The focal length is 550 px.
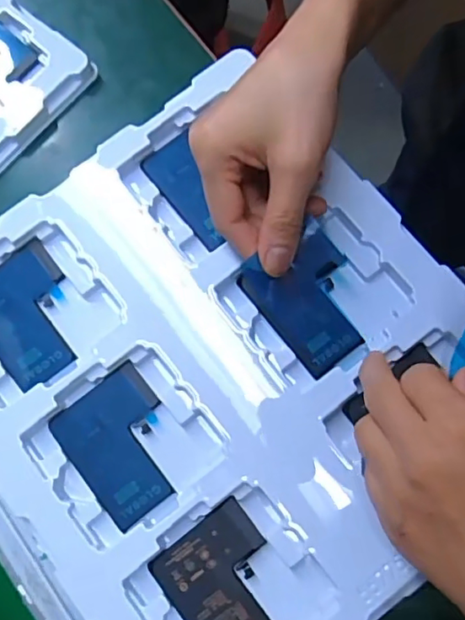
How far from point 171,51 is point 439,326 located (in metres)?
0.308

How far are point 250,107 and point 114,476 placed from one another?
0.211 metres

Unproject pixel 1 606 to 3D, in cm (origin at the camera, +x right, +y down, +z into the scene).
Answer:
(-18.4, 23.8, 42.5)

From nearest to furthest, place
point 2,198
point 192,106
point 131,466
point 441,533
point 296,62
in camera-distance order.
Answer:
point 441,533 → point 296,62 → point 131,466 → point 192,106 → point 2,198

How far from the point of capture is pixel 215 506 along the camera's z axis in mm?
298

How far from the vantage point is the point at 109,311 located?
335 mm

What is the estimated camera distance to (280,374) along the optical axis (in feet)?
1.040

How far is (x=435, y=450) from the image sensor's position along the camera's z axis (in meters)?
0.215

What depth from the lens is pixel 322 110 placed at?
0.921ft

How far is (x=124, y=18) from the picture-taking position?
479 millimetres

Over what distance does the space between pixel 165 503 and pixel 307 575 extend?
0.089 metres

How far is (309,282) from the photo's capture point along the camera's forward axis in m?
0.338

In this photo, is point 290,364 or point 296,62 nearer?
point 296,62

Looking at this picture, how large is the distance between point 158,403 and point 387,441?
140 millimetres

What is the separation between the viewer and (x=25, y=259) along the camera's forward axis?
35.3 cm

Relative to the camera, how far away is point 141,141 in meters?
0.362

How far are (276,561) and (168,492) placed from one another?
0.235 ft

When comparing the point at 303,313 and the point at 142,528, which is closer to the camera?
the point at 142,528

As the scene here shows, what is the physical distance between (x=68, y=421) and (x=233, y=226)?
14.8 cm

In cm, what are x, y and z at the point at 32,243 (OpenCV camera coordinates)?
(-12.4, -3.9, 35.5)

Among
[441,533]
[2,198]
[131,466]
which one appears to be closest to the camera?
[441,533]

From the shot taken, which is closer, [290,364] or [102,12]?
[290,364]

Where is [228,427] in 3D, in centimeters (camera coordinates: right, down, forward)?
(-0.2, 6.8, 30.8)
